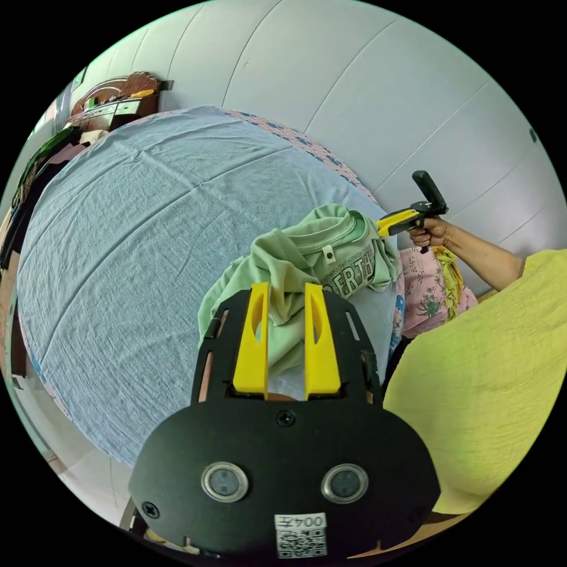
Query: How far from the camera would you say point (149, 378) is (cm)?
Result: That's 25.8 centimetres.
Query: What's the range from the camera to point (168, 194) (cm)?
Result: 40.1 centimetres.
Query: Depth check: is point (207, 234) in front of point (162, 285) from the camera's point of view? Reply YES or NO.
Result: NO
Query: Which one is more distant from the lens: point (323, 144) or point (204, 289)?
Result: Point (323, 144), it's more distant.
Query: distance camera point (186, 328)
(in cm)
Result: About 33.4 centimetres from the camera.
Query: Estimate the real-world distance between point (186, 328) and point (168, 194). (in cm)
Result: Approximately 42.1 centimetres.
